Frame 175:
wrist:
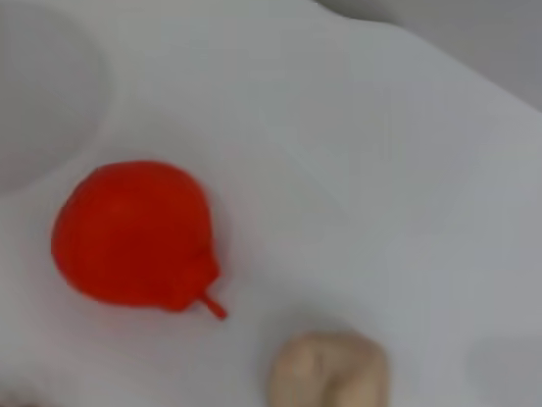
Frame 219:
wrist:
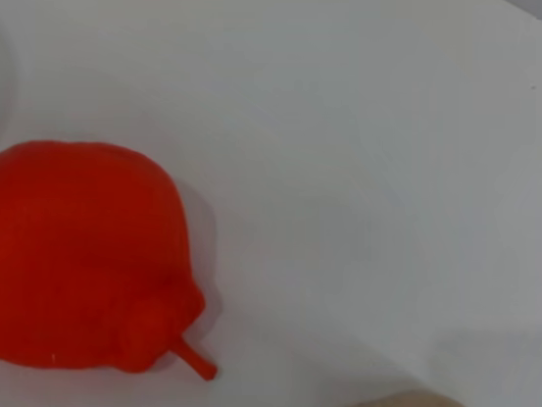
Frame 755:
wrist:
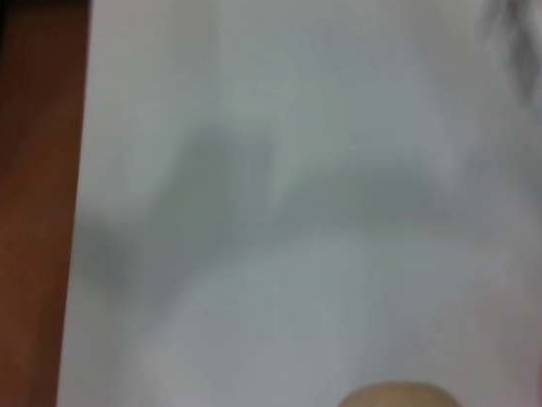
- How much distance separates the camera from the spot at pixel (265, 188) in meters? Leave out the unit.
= 0.50
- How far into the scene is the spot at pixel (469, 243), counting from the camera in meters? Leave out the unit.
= 0.48
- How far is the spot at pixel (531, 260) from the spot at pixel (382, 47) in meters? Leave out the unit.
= 0.26
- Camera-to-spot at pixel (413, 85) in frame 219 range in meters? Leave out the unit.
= 0.29
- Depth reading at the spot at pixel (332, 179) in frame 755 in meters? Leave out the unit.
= 0.51
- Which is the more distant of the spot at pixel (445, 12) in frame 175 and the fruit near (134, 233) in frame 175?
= spot at pixel (445, 12) in frame 175
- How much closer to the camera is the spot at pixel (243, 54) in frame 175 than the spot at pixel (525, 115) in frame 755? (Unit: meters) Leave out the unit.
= 0.11
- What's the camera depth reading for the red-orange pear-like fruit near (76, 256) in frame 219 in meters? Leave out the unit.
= 0.20
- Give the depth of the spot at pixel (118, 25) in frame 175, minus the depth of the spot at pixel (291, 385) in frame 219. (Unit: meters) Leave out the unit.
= 0.19
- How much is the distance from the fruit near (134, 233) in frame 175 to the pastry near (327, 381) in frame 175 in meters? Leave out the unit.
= 0.13
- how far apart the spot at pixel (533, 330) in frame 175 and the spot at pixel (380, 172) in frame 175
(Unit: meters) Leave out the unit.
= 0.14
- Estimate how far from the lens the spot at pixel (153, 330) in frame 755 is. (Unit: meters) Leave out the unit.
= 0.44
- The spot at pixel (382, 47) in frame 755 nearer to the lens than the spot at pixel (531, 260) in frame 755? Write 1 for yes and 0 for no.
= 0
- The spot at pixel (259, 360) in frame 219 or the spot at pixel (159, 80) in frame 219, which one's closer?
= spot at pixel (259, 360) in frame 219
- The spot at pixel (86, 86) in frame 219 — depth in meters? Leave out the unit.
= 0.28
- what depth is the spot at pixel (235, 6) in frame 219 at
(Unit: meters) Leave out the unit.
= 0.30
